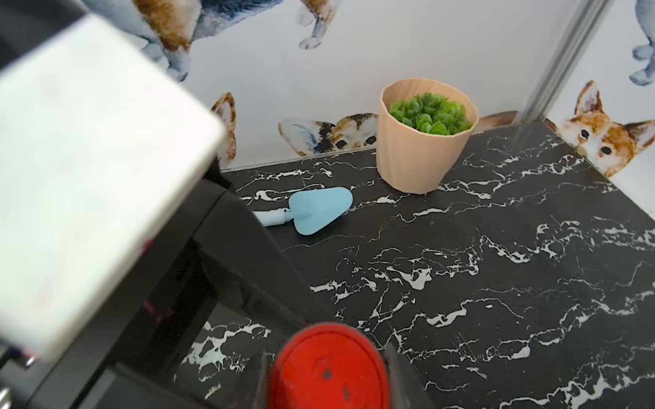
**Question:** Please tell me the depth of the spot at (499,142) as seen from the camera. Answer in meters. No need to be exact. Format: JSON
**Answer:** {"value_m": 0.60}

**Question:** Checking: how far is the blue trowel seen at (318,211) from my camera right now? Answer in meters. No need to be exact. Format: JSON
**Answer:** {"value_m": 0.46}

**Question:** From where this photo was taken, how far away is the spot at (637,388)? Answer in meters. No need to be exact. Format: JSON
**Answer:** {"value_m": 0.37}

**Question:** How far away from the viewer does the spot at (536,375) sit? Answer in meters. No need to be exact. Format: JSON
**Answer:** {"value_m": 0.37}

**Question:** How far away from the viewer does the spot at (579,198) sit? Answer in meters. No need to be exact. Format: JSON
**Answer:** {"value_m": 0.53}

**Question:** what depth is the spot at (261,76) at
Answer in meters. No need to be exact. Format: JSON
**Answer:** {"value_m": 0.49}

